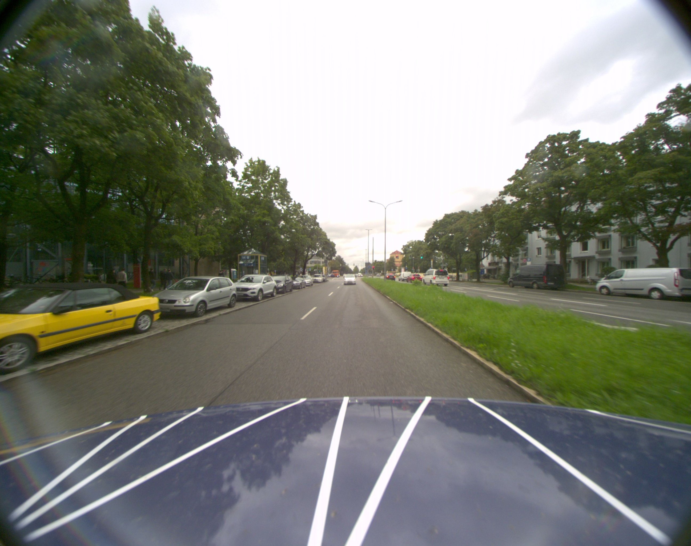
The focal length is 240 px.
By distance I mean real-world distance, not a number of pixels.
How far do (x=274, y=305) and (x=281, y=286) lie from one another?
18.7ft

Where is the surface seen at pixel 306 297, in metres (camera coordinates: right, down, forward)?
(-2.87, 1.52, 17.28)

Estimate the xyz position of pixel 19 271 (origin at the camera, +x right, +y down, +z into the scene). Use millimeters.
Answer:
(-26712, -352, 19770)

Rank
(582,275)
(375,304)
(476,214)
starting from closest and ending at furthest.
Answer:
(375,304) < (582,275) < (476,214)

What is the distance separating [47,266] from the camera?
21.4 metres

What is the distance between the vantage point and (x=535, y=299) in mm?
14595

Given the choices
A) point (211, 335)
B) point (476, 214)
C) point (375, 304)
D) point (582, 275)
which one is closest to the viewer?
point (211, 335)

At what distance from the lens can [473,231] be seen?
115 feet

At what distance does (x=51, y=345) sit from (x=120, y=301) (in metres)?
1.59

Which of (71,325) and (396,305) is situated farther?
(396,305)

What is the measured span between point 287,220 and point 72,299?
90.4ft

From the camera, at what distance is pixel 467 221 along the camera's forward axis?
4219cm

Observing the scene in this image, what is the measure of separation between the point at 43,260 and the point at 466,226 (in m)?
50.6

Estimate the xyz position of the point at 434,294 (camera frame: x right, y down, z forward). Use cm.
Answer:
(461, 101, 1275)

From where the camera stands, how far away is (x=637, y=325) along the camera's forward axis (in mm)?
7236

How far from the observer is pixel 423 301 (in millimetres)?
10097

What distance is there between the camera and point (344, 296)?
17.0 metres

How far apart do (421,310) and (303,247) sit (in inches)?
1295

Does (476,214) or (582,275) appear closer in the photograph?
(582,275)

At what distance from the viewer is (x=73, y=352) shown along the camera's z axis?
4886 millimetres

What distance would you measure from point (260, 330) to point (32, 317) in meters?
4.34

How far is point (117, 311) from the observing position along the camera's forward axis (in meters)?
5.74

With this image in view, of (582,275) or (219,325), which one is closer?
(219,325)
